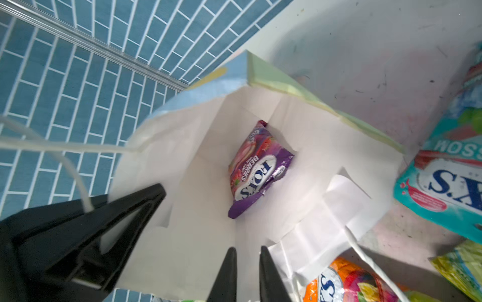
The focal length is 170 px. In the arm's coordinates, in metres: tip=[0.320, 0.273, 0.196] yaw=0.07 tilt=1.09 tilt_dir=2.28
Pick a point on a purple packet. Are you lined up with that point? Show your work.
Purple packet: at (260, 164)
Spot straight below the gripper: (356, 236)
Gap right in the image ≈ -0.088 m
Gap up in the image ≈ 0.089 m
Image right, in the arm's axes = (cos(yaw), sin(yaw)) = (cos(0.07), sin(0.07)) = (0.998, 0.070)
Image up, in the arm's axes = (-sin(yaw), cos(yaw)) = (-0.070, 0.998)
Move = gap right * image right + gap up * image up = -0.088 * (0.998, 0.070) + 0.089 * (-0.070, 0.998) = (-0.094, 0.083) m
Target = tip + move = (0.320, 0.273) + (-0.094, 0.083) = (0.226, 0.356) m
Distance to move = sqrt((-0.094)^2 + 0.083^2) = 0.125 m
Lined up (within 0.02 m)? 0.125 >= 0.02, so no
